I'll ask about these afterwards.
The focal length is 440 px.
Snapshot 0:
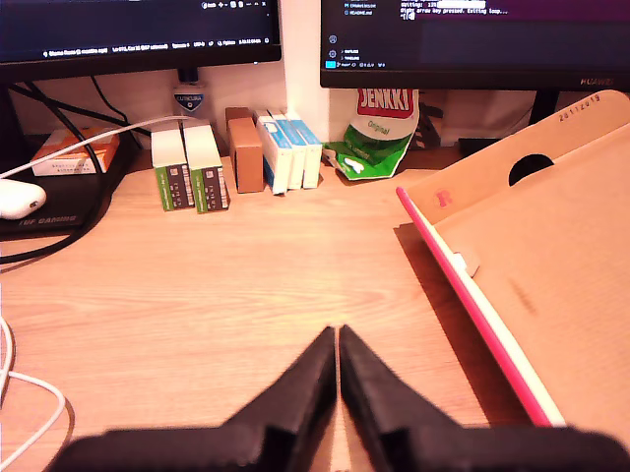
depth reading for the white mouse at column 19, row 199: 40.2 cm
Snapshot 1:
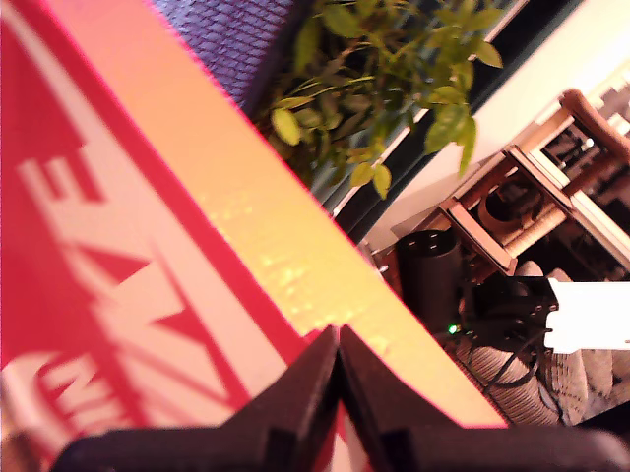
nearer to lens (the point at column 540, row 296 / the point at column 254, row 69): The point at column 540, row 296
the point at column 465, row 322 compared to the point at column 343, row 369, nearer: The point at column 343, row 369
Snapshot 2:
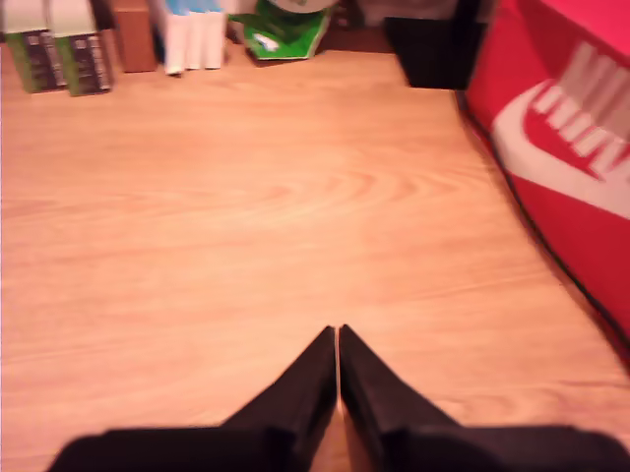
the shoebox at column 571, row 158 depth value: 27.1 cm
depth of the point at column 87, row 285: 23.5 cm
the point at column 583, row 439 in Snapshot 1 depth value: 5.5 cm
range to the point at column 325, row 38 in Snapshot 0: 44.2 cm
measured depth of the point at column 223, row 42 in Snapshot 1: 46.5 cm
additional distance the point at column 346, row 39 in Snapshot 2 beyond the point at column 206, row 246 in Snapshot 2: 25.8 cm
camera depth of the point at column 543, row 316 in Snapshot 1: 39.8 cm
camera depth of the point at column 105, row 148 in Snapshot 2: 32.4 cm
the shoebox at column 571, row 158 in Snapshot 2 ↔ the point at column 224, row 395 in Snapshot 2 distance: 23.8 cm
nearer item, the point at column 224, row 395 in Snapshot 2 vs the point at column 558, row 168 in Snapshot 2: The point at column 224, row 395 in Snapshot 2
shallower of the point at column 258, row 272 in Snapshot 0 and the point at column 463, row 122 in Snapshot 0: The point at column 258, row 272 in Snapshot 0
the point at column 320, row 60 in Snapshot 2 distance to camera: 47.1 cm
